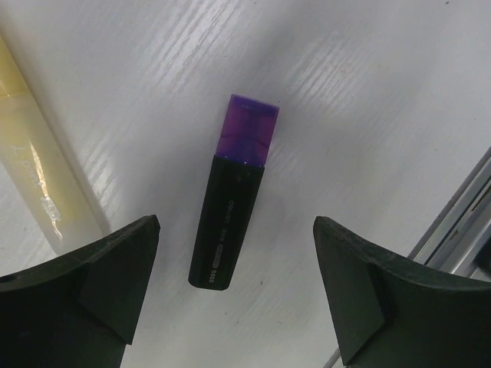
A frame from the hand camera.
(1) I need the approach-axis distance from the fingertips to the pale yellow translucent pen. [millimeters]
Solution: 11
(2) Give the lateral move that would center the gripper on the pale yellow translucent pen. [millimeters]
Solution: left: 89
